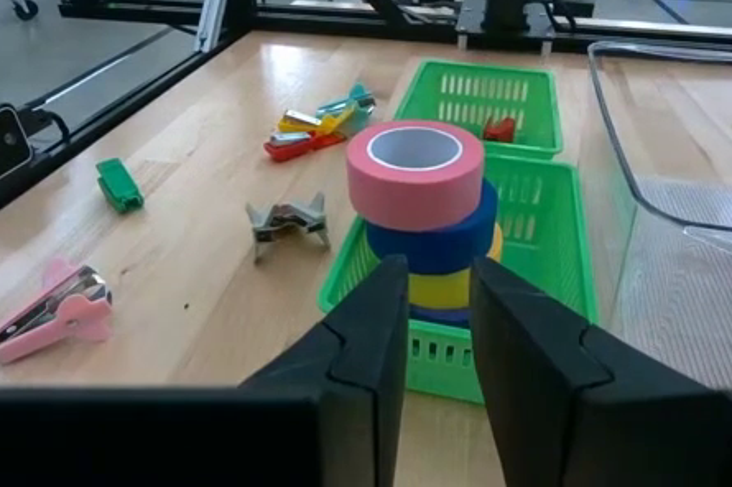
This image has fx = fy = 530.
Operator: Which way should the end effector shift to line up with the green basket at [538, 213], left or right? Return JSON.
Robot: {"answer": "right"}
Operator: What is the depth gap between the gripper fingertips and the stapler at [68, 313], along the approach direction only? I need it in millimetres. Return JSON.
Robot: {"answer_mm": 124}
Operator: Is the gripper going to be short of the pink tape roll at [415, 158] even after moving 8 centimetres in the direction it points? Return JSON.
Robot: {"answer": true}
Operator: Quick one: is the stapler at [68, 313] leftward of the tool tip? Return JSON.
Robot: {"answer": true}
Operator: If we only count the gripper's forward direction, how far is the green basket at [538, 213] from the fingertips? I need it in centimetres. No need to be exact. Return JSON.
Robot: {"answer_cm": 21}
